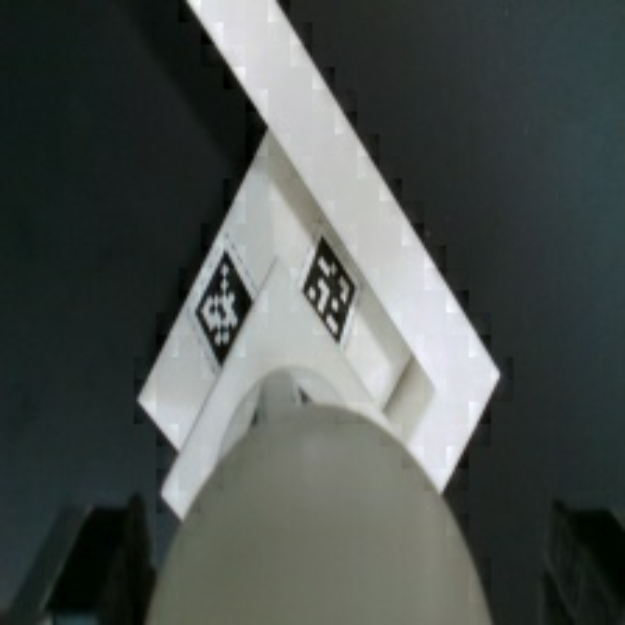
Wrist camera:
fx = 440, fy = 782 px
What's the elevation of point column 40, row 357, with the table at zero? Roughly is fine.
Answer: approx. 0 cm
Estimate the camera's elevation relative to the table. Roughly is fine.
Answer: approx. 20 cm
